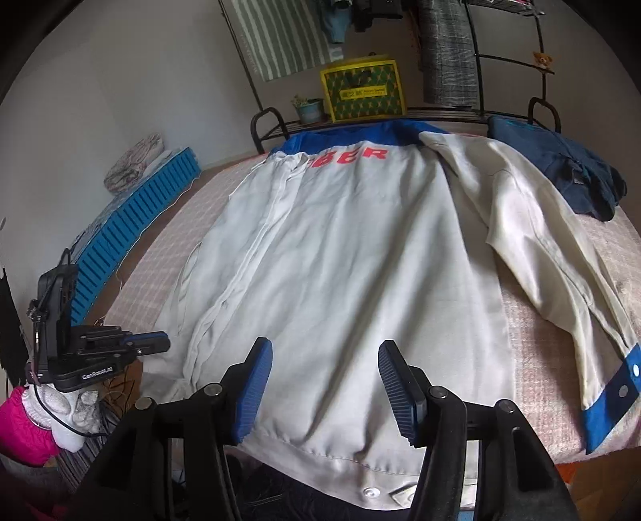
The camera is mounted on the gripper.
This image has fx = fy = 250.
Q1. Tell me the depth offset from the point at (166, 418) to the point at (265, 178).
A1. 13.6 inches.

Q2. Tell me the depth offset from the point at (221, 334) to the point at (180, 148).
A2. 59.9 inches.

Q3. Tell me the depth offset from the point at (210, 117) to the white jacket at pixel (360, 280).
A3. -49.8 inches.

